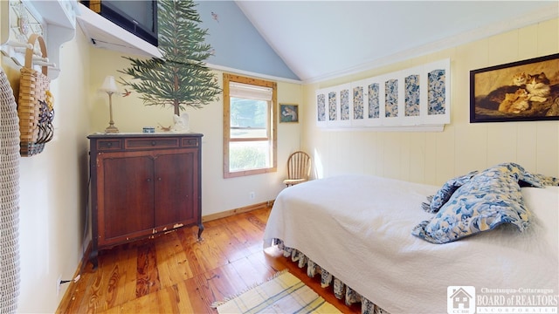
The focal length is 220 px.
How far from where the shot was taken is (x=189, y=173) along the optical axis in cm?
241

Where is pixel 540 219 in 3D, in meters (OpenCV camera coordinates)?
(1.26, 0.30, 1.06)

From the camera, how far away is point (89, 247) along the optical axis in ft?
7.29

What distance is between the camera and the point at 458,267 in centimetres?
103

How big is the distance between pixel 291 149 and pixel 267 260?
7.23ft

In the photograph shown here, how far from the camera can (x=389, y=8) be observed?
222 cm

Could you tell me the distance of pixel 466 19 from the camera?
203 centimetres

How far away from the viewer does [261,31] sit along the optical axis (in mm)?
3471

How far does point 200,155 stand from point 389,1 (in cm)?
253

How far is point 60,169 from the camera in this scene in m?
1.55

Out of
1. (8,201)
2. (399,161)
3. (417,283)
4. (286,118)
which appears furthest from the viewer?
(286,118)

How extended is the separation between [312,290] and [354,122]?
2269 mm

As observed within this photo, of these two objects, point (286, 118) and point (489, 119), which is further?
point (286, 118)

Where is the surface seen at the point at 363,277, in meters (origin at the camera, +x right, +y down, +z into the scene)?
(0.54, 0.78, 1.40)

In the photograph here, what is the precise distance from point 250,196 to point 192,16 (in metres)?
2.67

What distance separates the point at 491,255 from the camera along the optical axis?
0.98 metres

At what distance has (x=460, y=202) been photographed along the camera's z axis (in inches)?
47.1

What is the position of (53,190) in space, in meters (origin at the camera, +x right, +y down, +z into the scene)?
(-1.46, 0.22, 1.42)

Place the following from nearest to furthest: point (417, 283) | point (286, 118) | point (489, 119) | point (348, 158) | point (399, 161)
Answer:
1. point (417, 283)
2. point (489, 119)
3. point (399, 161)
4. point (348, 158)
5. point (286, 118)

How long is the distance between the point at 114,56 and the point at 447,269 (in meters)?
3.37

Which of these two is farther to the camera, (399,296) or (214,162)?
(214,162)

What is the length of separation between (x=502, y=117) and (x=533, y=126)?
21cm

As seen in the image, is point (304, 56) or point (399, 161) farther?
point (304, 56)
